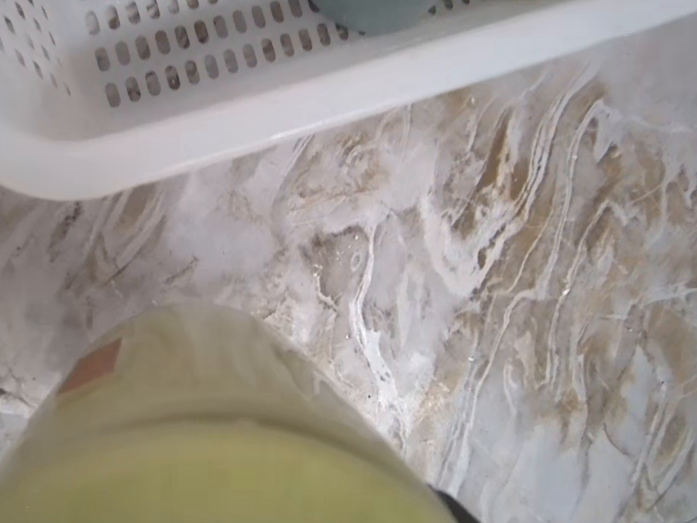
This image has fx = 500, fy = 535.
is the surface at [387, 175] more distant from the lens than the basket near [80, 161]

Yes

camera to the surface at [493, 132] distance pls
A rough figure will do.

Approximately 28 cm

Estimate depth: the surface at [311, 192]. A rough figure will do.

Approximately 24 cm

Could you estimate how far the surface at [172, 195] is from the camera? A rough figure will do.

Approximately 22 cm

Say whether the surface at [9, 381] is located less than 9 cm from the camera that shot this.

No

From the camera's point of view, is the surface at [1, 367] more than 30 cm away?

No

